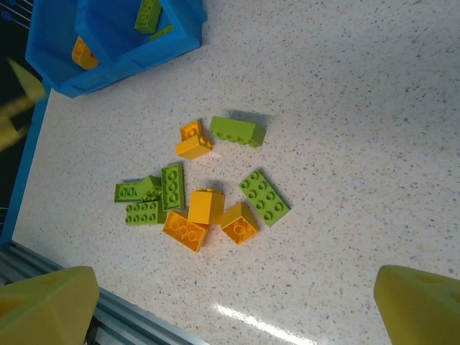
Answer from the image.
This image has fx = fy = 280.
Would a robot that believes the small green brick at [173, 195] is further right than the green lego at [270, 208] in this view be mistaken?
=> Yes
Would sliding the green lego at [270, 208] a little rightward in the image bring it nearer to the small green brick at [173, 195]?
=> No
